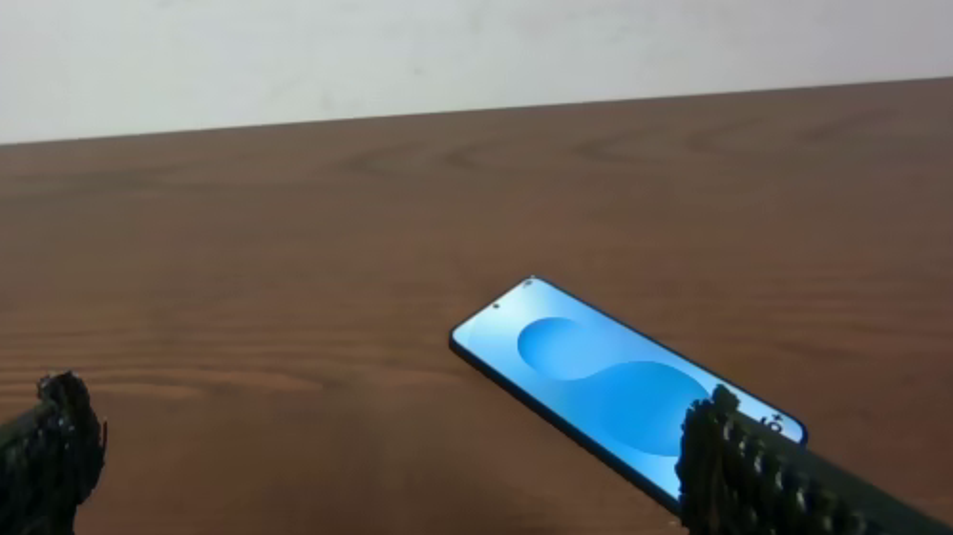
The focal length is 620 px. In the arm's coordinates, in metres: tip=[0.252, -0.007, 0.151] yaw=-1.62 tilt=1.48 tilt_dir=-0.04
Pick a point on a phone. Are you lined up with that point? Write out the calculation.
Phone: at (610, 386)
Where the gripper would land if it went straight down: below the picture
Error right in the picture ≈ 0.098 m
Error up in the picture ≈ 0.150 m
Picture right, in the arm's axes = (cos(yaw), sin(yaw)) = (cos(-1.62), sin(-1.62)) = (-0.049, -0.999)
Picture up, in the arm's axes = (-sin(yaw), cos(yaw)) = (0.999, -0.049)
Move = error right * picture right + error up * picture up = 0.098 * (-0.049, -0.999) + 0.150 * (0.999, -0.049) = (0.145, -0.105) m
Target = tip + move = (0.252, -0.007) + (0.145, -0.105) = (0.397, -0.112) m
Length of the move = sqrt(0.145^2 + (-0.105)^2) = 0.179 m
Lined up (within 0.02 m)? 0.179 >= 0.02, so no
